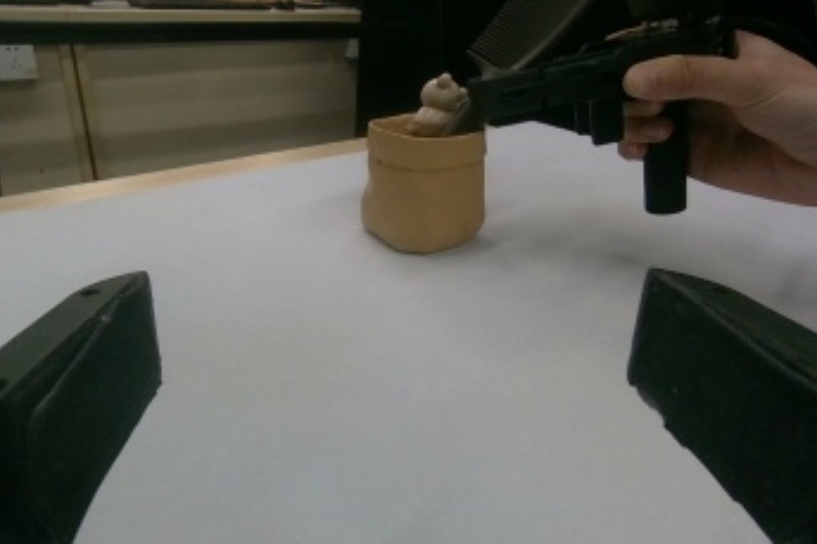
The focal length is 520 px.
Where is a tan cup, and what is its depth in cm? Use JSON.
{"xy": [423, 193], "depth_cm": 31.7}
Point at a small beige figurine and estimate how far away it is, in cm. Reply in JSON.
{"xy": [445, 96], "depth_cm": 34.0}
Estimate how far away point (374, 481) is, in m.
0.185
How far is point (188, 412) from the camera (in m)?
0.210
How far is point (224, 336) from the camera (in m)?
0.254
